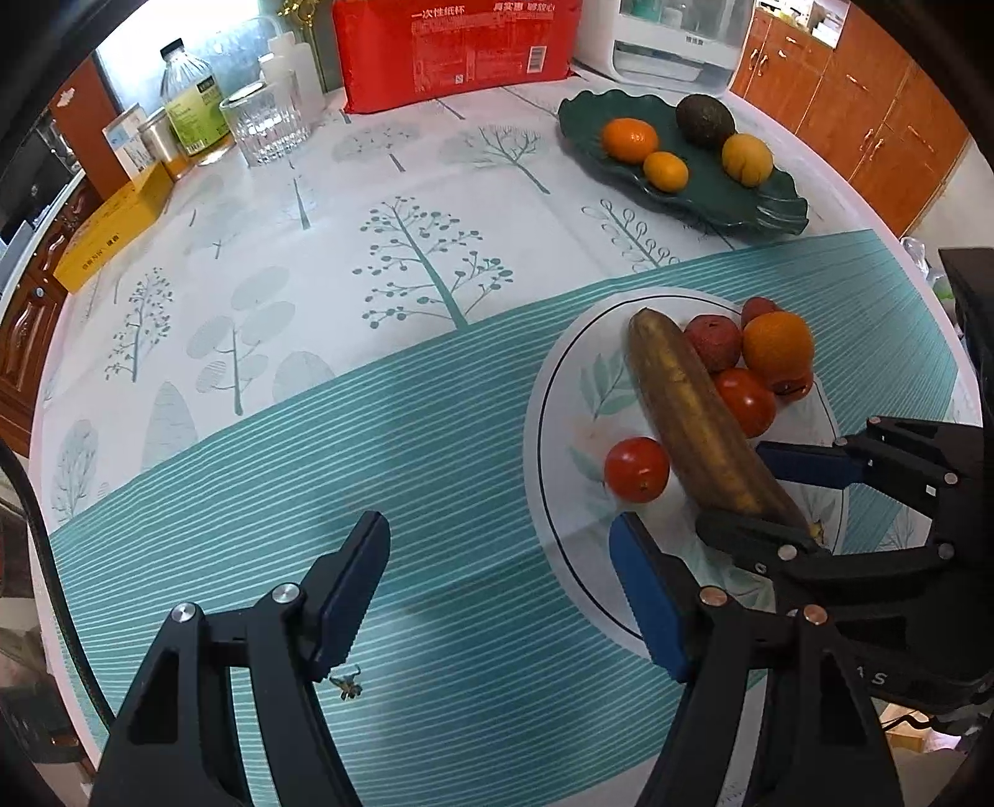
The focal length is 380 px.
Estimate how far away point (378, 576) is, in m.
0.102
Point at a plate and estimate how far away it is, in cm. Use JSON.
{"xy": [775, 208], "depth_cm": 22.7}
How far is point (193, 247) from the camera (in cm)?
22.4
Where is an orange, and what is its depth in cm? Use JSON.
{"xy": [626, 138], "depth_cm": 21.7}
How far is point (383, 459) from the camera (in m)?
0.163
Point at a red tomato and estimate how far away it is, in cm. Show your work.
Position in the image: (637, 466)
Edges: (636, 437), (636, 503)
Span in the image = 503 - 437 = 66 px
True span ≈ 2.6 cm
Depth = focal length · true span / span in the image = 380 · 2.6 / 66 = 15.0 cm
